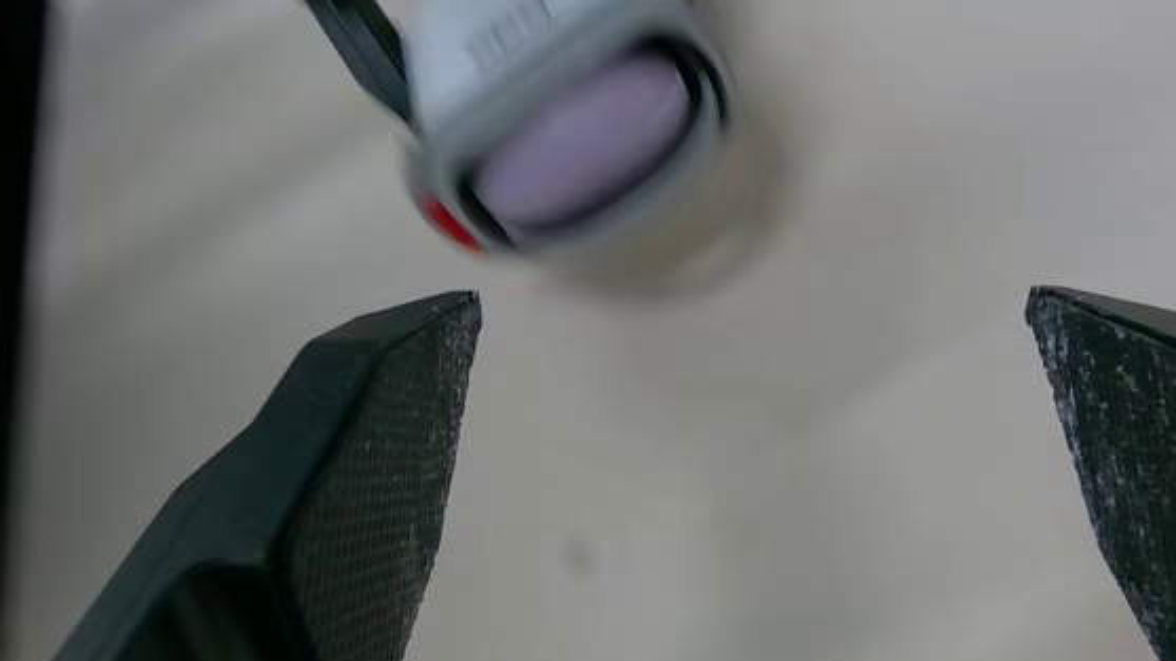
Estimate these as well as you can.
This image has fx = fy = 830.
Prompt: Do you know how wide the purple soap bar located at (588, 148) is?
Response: 2.4 cm

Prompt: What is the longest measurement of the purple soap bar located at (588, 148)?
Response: 4.8 cm

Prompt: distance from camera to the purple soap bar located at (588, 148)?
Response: 16.9 cm

